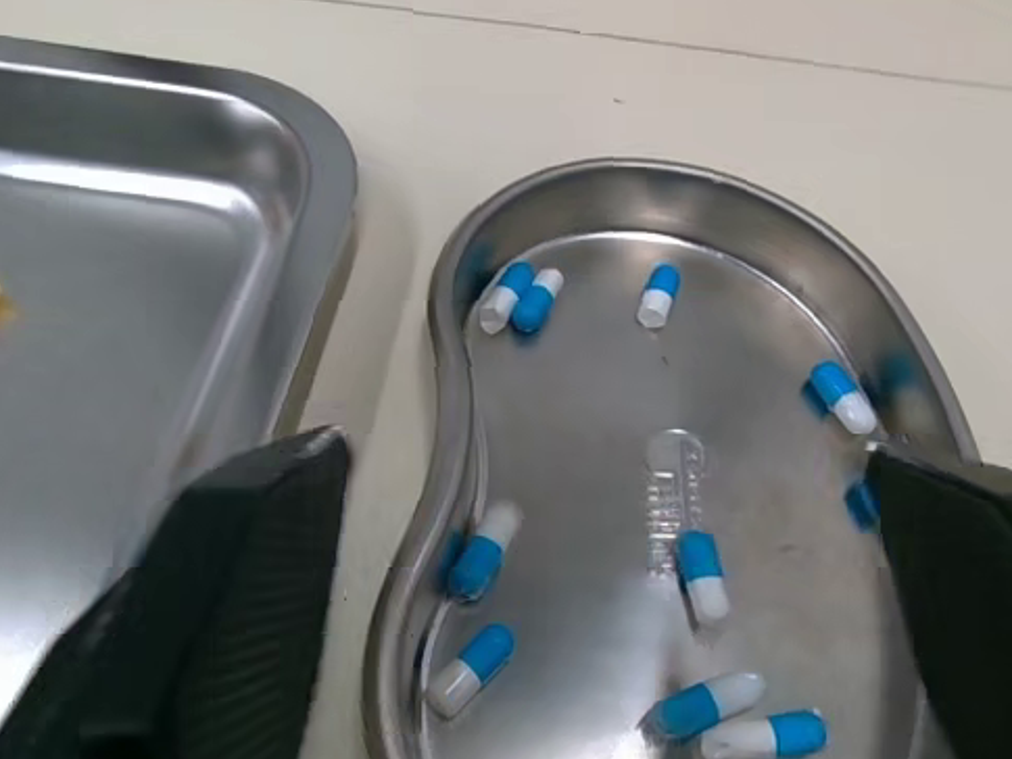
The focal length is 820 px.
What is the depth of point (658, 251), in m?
0.215
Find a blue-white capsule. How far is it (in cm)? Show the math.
Position in the image: (478, 662)
Edges: (433, 708), (510, 631)
Span in pixels = √((510 − 433)² + (708 − 631)²) = 109 px
Real span ≈ 1.9 cm
Depth = focal length × real span ÷ span in pixels = 820 × 1.9 ÷ 109 = 14.3 cm
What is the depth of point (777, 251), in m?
0.209
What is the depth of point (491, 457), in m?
0.173
